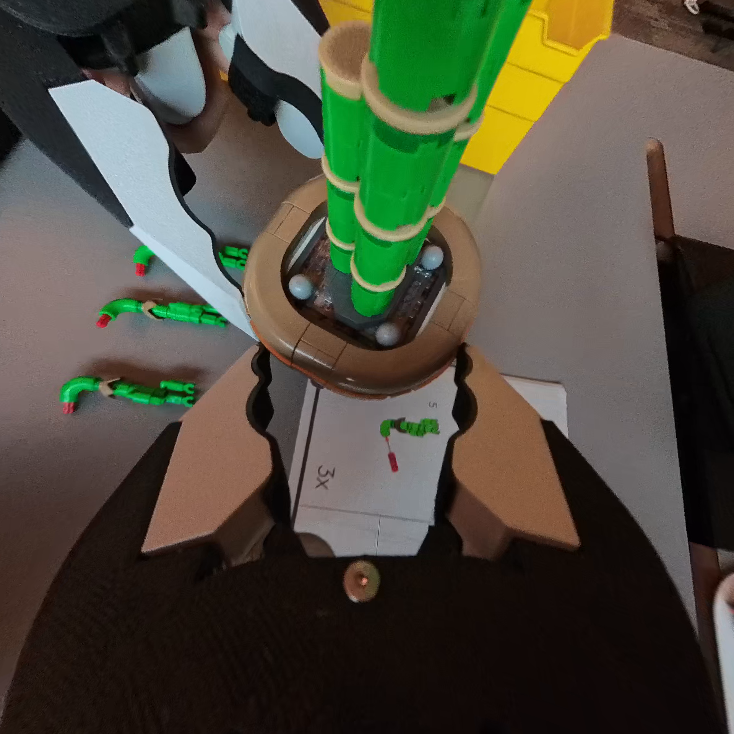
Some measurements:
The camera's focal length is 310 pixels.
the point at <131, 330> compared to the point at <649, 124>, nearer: point at <131, 330>
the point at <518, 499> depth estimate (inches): 2.6
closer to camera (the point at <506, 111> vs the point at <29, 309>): point at <29, 309>
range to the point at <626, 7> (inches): 68.6
